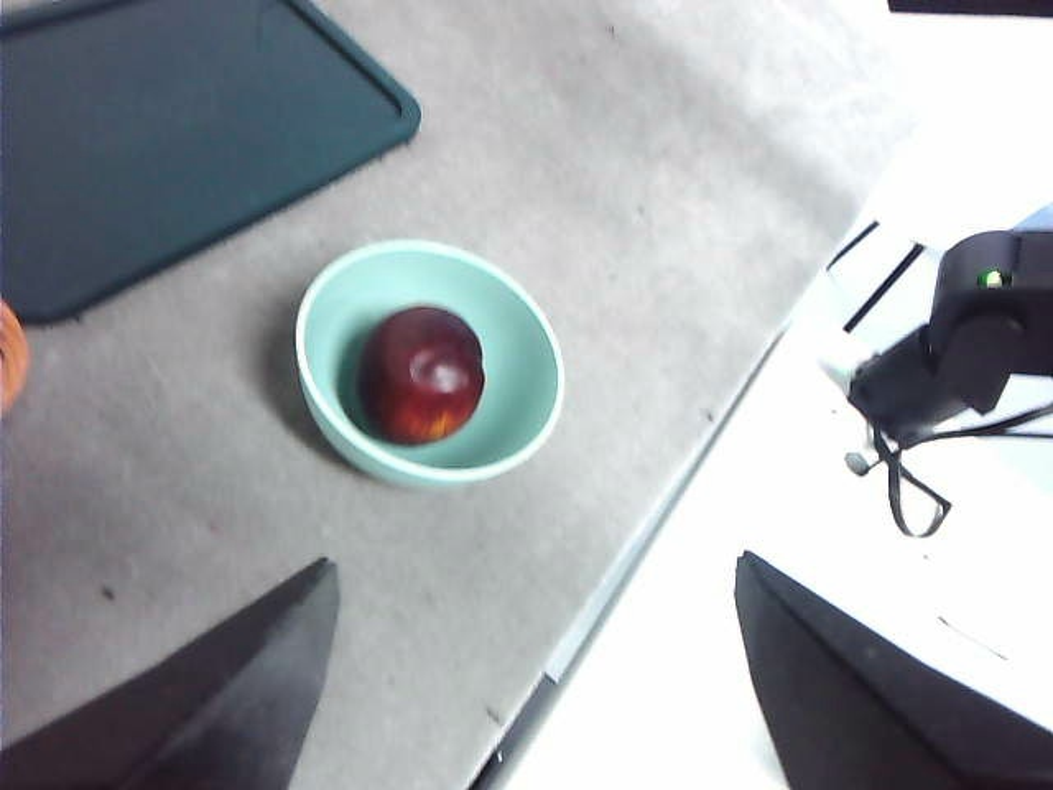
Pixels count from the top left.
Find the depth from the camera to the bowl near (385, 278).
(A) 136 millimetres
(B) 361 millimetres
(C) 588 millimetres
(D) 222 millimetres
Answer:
B
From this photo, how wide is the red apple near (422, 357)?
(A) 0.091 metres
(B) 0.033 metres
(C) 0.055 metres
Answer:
C
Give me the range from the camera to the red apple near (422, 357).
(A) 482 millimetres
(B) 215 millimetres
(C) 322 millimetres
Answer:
C
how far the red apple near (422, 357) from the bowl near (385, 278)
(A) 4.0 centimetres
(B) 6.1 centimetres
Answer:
B
